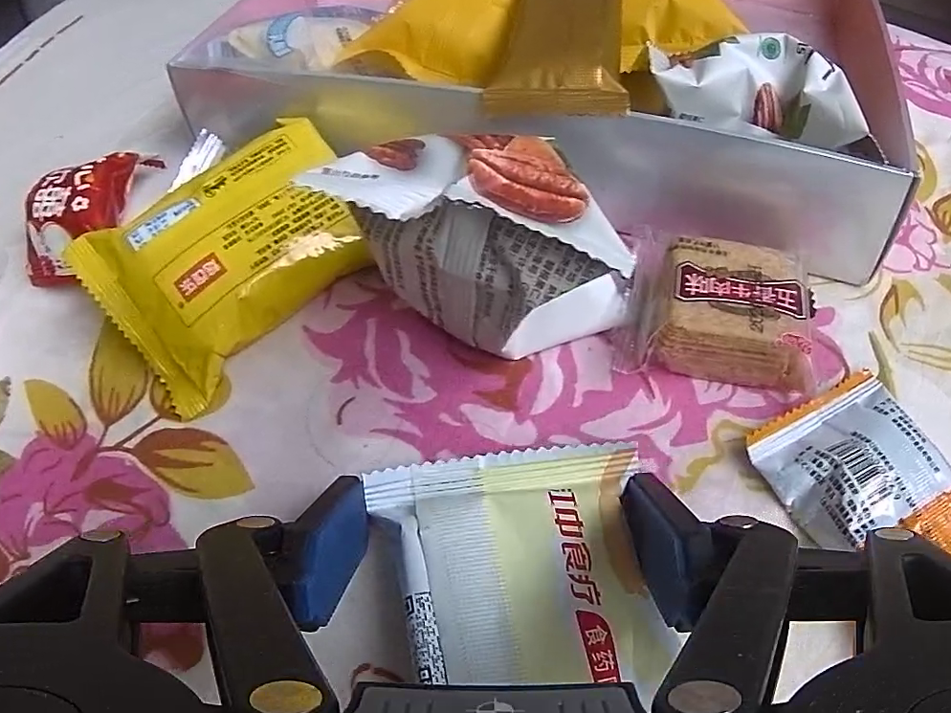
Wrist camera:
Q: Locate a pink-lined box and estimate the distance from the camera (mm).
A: <872, 212>, 184 mm
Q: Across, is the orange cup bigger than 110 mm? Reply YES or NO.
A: Orange cup not visible.
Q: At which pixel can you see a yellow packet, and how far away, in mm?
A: <219, 258>, 191 mm
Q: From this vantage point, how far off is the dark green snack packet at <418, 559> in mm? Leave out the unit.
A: Not in the image.
